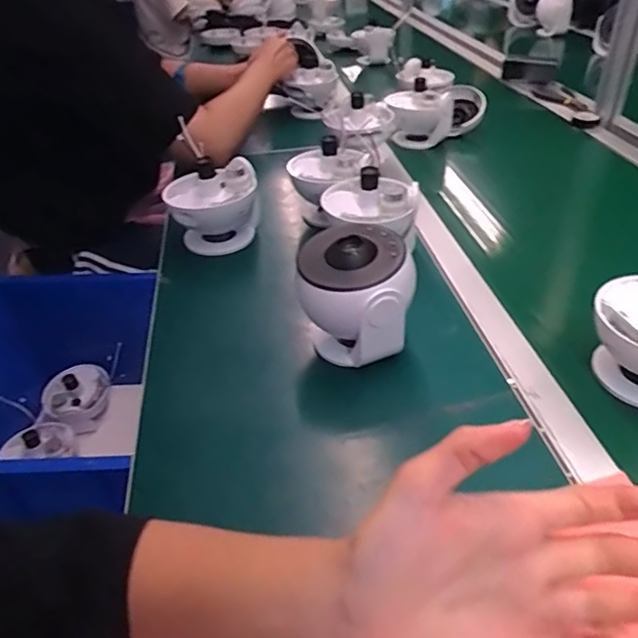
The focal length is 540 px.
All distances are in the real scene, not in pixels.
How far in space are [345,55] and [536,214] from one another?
709 millimetres

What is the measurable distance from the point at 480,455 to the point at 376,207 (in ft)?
1.578

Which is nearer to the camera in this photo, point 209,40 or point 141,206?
point 141,206

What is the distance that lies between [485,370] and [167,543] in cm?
38.1

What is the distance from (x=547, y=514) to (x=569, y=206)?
120.8 centimetres

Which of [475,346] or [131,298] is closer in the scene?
[475,346]

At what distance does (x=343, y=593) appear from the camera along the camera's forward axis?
0.225 meters

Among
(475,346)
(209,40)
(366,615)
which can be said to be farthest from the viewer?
(209,40)

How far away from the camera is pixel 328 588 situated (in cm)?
23.1

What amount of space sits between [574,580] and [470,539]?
4.9 centimetres

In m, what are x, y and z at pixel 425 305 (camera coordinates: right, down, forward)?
(0.119, -0.015, 0.598)

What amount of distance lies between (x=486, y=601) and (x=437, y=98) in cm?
87.4

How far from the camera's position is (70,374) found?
41.66 inches

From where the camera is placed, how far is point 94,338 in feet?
3.463

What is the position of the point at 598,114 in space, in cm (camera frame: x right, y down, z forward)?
(56.1, -41.0, 103.0)

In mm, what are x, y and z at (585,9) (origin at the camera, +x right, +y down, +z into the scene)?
(889, -1033, 1699)

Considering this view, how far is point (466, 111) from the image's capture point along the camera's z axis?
3.407 feet

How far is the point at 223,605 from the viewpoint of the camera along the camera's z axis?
0.858 ft

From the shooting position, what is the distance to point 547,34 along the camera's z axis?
1.673m

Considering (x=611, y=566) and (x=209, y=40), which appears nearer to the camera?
(x=611, y=566)

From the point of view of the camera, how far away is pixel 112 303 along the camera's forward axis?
3.353 feet

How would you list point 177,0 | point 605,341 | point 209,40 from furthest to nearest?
point 177,0
point 209,40
point 605,341

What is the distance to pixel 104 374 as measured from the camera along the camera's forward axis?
1.079m
